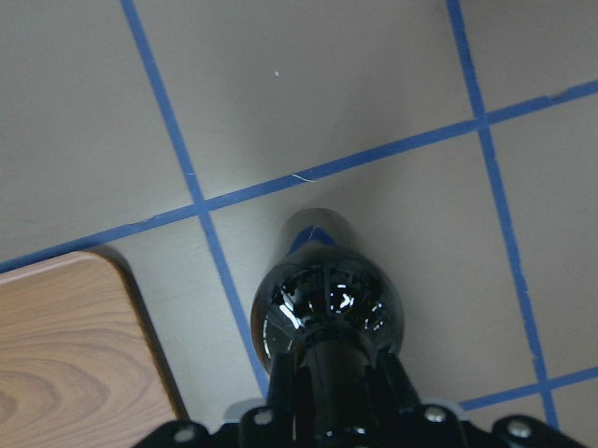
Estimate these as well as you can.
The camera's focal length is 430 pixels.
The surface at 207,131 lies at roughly 37.4 centimeters from the camera.
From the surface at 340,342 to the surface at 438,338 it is 26.8 centimeters.
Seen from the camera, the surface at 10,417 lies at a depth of 42.9 centimeters.
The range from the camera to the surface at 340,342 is 15.7 centimeters.
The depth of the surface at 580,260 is 37.6 centimeters.
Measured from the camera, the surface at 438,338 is 39.4 centimeters away.
